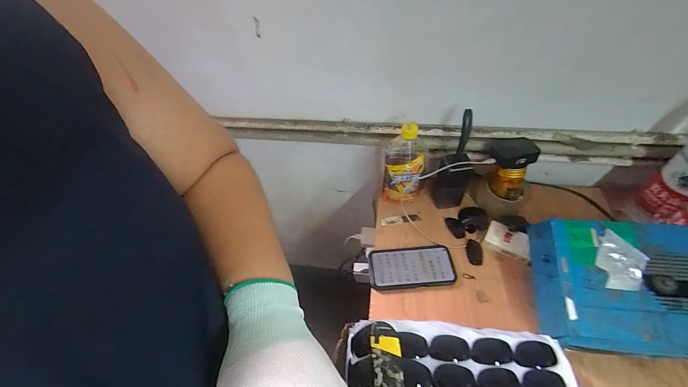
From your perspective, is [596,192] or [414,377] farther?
[596,192]

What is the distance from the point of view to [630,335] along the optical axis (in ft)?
1.415

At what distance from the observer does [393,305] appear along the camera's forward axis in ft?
1.863

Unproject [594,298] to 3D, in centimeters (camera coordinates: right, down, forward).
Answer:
(37.6, 15.8, 45.5)

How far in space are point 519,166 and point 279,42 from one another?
0.514 meters

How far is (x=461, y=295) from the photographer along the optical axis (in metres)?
0.570

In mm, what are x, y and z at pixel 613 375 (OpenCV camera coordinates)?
(426, 288, 479)

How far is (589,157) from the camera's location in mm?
651

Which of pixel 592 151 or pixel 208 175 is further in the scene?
pixel 592 151

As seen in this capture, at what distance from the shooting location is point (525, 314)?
55.3cm

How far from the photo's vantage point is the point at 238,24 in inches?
20.92

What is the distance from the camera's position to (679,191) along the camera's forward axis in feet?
1.855

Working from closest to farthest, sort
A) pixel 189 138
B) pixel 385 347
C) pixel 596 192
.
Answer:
pixel 189 138
pixel 385 347
pixel 596 192

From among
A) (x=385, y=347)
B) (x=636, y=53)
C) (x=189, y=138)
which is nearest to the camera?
(x=189, y=138)

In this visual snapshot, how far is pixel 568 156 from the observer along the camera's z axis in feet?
2.141

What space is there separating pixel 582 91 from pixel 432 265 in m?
0.460

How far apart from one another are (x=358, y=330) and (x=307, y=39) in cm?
47.9

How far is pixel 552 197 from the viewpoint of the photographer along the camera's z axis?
69.2 centimetres

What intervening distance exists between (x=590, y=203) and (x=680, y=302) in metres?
0.264

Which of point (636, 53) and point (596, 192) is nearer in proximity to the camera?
point (636, 53)

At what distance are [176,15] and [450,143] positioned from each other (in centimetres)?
58.1

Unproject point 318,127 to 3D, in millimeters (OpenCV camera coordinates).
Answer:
(-56, -145, 662)

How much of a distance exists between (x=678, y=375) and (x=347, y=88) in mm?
740
